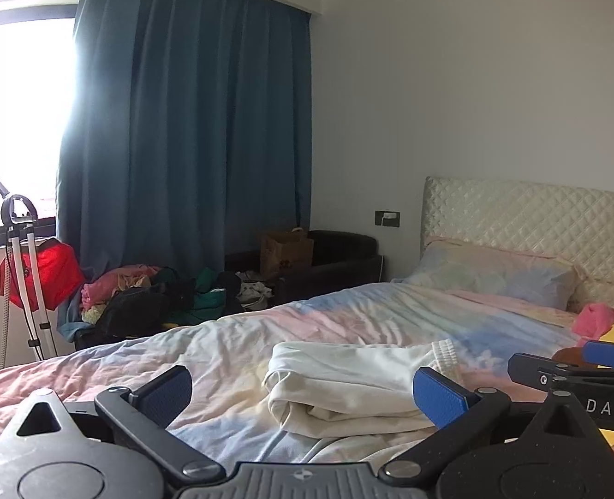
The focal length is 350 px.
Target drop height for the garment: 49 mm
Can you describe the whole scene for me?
This is a bedroom with a bed covered in soft pastel bedding, and a folded white garment lies on it in front of a dark gripper with blue pads. Behind the bed, clothes are piled near a dark armchair holding a brown bag. A long blue curtain hangs beside a bright window on the left.
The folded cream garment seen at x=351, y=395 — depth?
0.49 metres
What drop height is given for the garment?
49 mm
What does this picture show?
It shows a bedroom seen from behind a gripper, with a folded white garment on a pastel-coloured bed.
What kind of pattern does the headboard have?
A quilted diamond pattern
